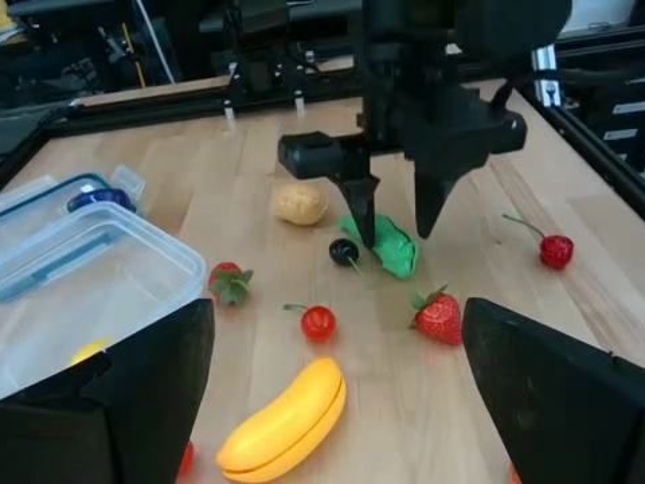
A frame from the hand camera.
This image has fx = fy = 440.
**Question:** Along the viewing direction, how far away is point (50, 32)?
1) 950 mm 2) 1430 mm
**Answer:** 1

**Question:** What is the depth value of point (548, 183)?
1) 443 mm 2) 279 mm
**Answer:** 1

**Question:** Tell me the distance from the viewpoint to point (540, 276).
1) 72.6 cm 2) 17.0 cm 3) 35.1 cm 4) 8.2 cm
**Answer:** 3

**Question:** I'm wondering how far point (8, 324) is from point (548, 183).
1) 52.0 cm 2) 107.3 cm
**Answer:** 1

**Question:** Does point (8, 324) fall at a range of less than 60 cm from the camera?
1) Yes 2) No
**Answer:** 1

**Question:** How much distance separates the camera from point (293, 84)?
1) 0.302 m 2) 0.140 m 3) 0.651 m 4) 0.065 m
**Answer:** 3

